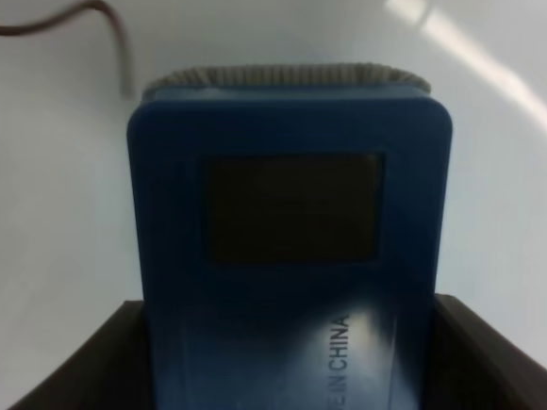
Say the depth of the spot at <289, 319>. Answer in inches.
3.9

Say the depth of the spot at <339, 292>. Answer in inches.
3.9

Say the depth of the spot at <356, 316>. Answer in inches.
4.0

